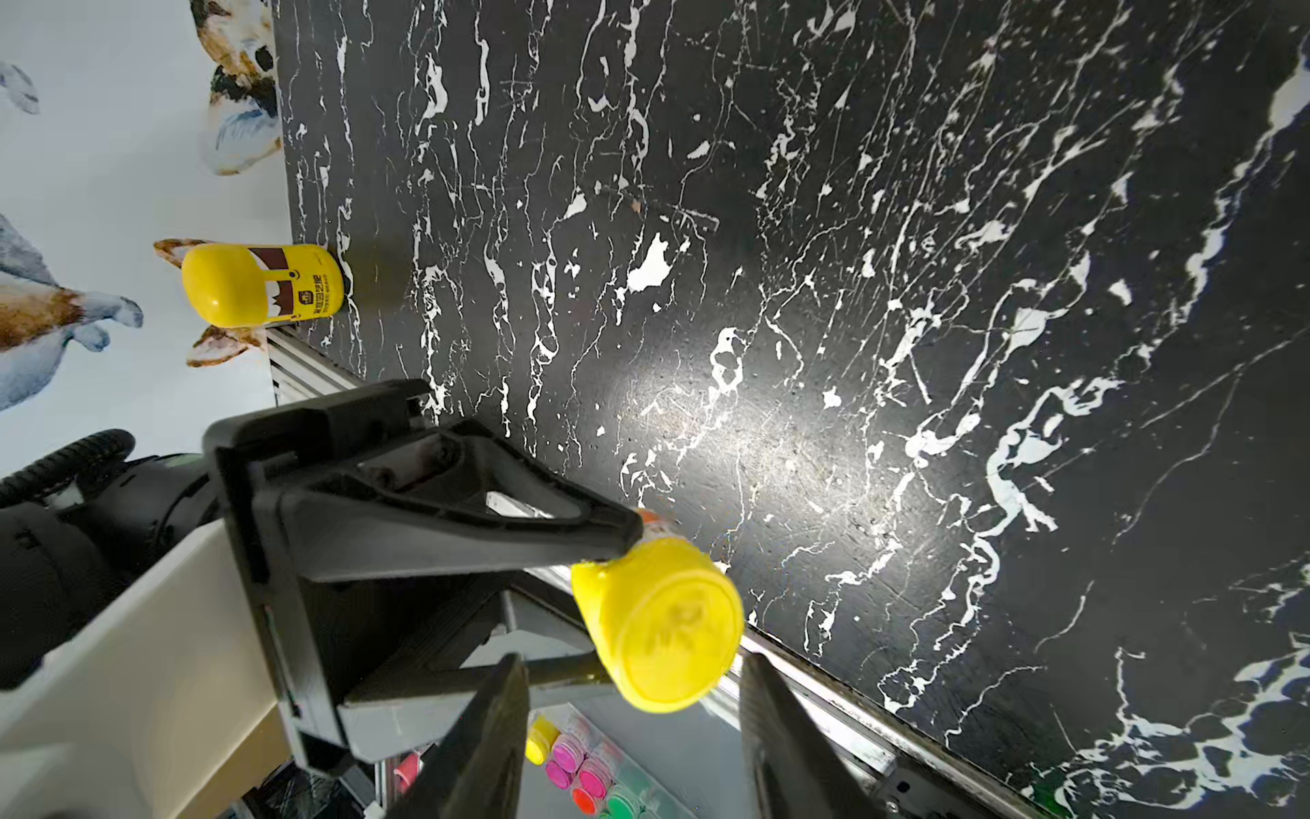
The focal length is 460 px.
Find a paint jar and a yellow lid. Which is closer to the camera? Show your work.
Paint jar: at (602, 766), depth: about 47.8 cm
Yellow lid: at (657, 601), depth: about 9.6 cm
Depths: 9.6 < 47.8
Answer: yellow lid
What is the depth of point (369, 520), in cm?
10.1
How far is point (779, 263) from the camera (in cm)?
28.1
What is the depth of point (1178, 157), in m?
0.194
